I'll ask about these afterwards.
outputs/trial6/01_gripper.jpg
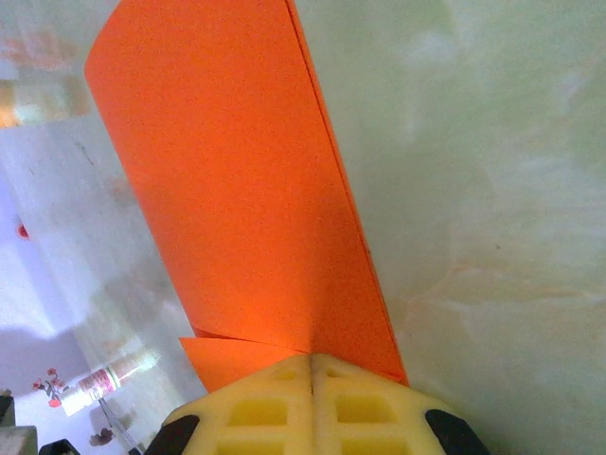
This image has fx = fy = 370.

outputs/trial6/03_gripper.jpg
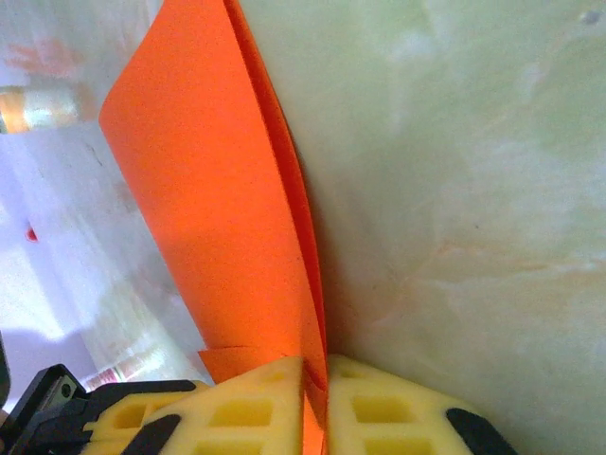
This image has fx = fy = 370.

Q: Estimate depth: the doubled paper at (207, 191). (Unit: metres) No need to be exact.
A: 0.11
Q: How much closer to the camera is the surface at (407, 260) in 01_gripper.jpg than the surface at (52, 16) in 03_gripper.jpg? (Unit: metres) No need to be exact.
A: 0.10
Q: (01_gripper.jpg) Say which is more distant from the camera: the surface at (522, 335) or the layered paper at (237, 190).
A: layered paper at (237, 190)
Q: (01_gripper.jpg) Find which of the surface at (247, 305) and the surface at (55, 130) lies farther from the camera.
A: surface at (55, 130)
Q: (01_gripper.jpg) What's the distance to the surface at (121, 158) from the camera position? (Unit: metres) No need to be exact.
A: 0.14
